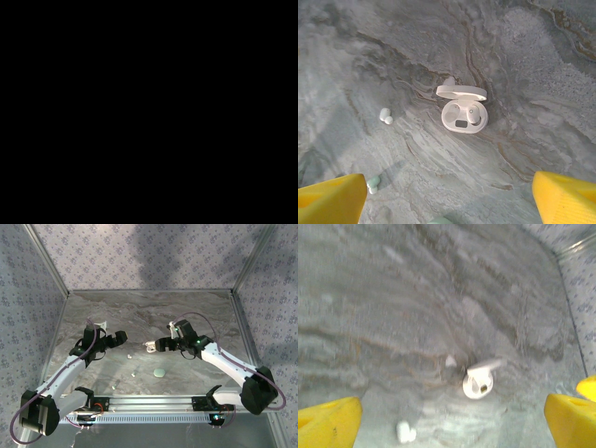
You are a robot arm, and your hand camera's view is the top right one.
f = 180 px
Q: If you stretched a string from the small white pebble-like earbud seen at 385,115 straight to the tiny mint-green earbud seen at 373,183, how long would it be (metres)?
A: 0.105 meters
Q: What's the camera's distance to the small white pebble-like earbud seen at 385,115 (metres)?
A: 0.286 meters
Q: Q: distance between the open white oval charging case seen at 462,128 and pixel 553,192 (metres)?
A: 0.147 meters
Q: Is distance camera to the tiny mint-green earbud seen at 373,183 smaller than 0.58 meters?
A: yes
